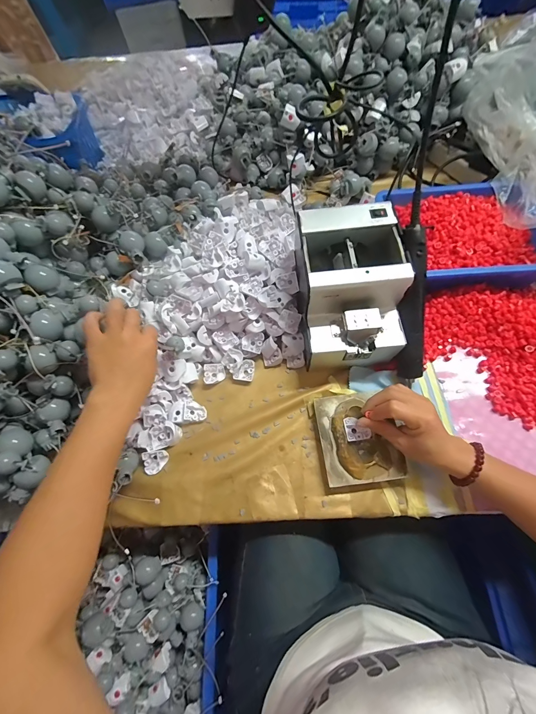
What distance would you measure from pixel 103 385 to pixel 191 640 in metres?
0.437

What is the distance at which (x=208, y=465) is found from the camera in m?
0.415

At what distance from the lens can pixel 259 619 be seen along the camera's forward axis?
1.333ft

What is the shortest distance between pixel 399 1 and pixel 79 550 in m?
0.941

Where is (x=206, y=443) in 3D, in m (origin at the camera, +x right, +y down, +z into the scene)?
(-0.089, 0.125, 0.426)

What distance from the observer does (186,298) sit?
421 mm

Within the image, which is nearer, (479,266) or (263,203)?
(479,266)

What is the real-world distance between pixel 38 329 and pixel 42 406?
0.311ft

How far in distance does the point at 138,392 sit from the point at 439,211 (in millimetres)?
524

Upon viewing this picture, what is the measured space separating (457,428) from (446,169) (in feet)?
1.763

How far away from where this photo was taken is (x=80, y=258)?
0.450m

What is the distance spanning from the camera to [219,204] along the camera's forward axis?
0.506 metres

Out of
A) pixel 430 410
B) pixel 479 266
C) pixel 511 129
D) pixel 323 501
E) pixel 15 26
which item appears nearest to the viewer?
pixel 430 410

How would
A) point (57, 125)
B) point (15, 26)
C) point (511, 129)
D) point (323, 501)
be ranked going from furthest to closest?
point (15, 26) > point (57, 125) > point (511, 129) > point (323, 501)

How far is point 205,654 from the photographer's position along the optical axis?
18.27 inches

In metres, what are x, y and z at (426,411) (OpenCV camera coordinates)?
(0.177, 0.061, 0.333)

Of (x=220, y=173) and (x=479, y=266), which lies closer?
(x=479, y=266)

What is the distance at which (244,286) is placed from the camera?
0.438m

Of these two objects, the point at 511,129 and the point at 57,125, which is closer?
the point at 511,129

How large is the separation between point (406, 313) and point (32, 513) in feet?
1.462

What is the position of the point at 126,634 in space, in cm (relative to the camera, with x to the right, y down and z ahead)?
(-21.0, 41.2, 44.1)

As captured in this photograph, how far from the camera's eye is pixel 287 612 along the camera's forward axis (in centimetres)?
40.1

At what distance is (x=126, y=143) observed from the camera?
2.168 ft
